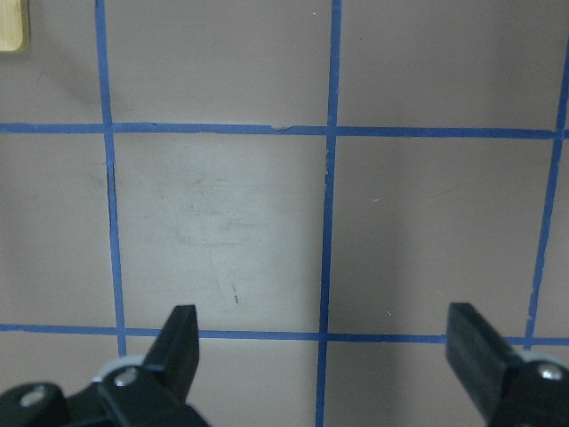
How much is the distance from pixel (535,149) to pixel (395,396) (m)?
0.323

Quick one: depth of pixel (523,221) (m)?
0.453

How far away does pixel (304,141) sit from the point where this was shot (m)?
0.440

